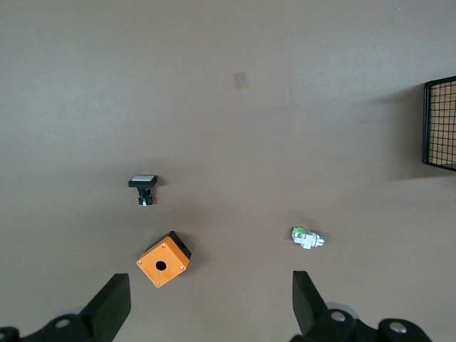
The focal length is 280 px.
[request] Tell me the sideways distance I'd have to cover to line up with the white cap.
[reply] Around 16.5 cm to the left.
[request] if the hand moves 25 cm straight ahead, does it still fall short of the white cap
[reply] Yes
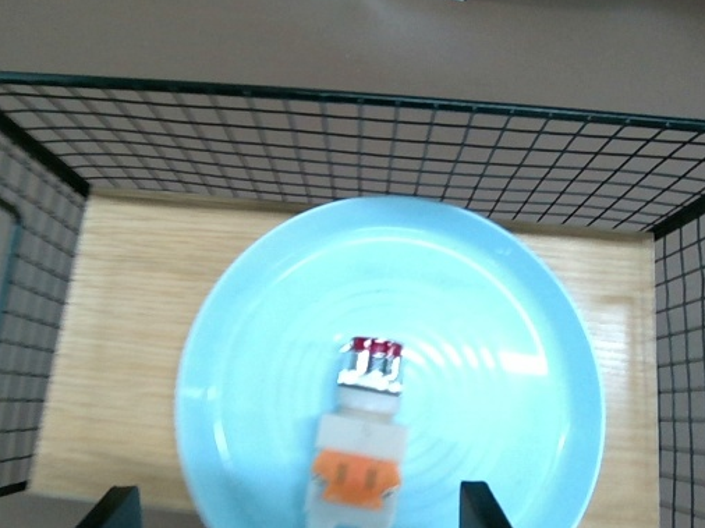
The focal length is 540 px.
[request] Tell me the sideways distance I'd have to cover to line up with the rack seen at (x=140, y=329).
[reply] Around 8.6 cm to the left.
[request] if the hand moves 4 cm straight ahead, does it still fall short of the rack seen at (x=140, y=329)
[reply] Yes
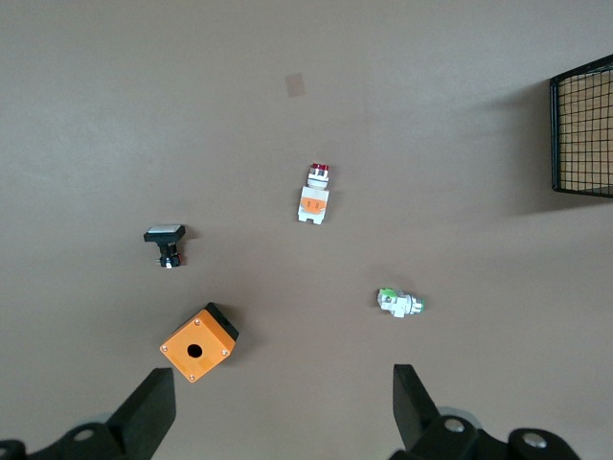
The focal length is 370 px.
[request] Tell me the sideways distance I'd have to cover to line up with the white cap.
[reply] Around 19.8 cm to the left.
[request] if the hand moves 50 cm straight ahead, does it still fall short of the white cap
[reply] No
